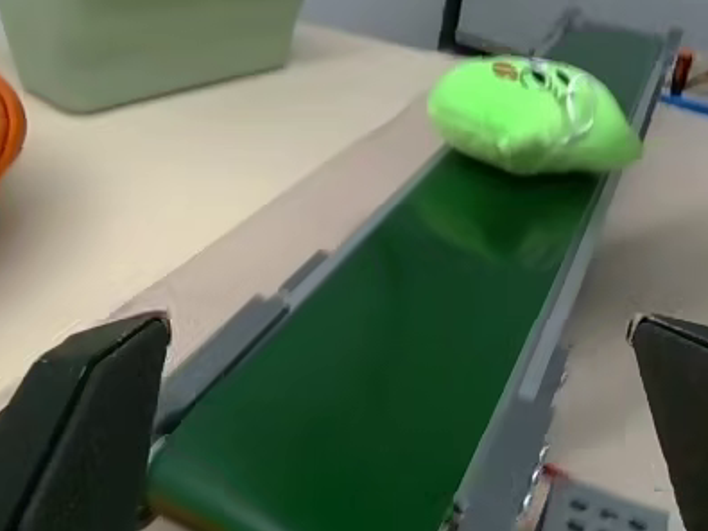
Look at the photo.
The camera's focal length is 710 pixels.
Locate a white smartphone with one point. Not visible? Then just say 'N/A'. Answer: N/A
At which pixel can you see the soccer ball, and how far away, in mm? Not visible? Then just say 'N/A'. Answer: N/A
